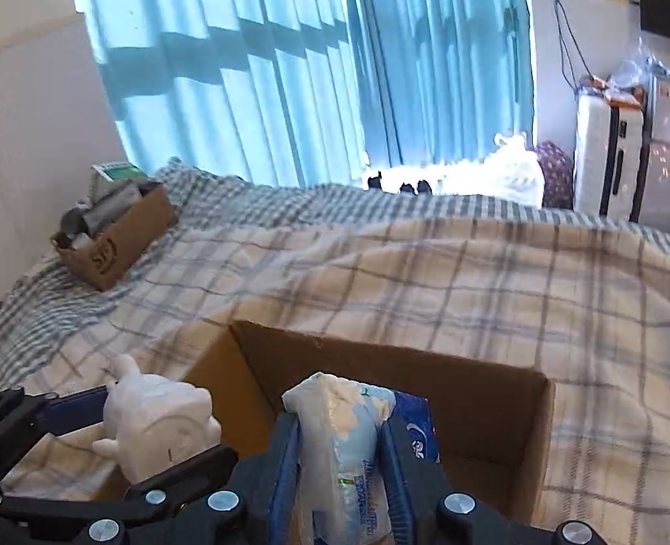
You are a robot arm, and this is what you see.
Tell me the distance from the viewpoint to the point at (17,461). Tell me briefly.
11.9 centimetres or so.
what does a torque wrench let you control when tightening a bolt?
how much turning force is applied
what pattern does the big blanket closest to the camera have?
it's a plaid pattern with darker stripes crossing on a cream background.
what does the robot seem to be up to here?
moving packaged items into or out of a box
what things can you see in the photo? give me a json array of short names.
["gripper fingers", "white figurine-like object", "plastic packet", "blue packet", "cardboard boxes", "plaid blanket", "checkered cloth", "blue curtains", "white suitcase", "white plastic bag", "cables"]
